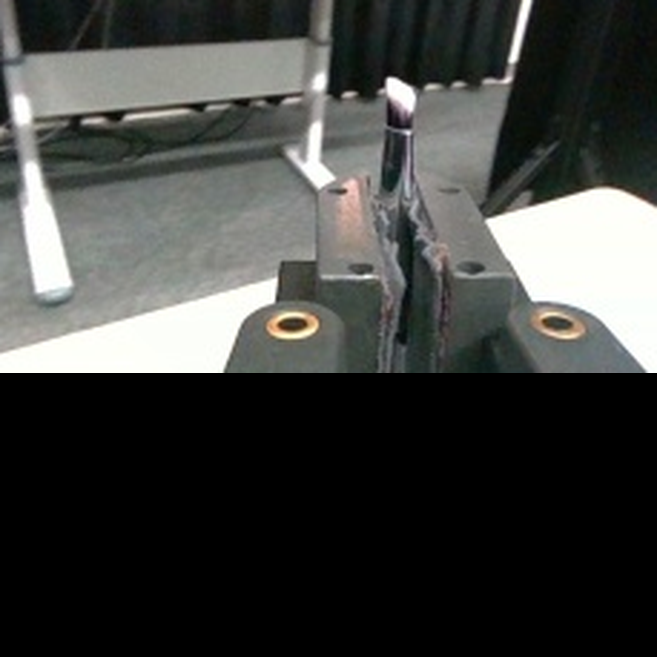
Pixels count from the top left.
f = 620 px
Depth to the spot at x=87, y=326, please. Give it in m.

1.22 meters

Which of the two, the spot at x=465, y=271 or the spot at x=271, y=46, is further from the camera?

the spot at x=271, y=46

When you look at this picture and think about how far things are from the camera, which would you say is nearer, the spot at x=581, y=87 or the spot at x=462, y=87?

the spot at x=581, y=87

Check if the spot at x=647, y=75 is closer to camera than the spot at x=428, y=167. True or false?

true

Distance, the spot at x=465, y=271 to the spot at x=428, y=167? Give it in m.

1.89 meters

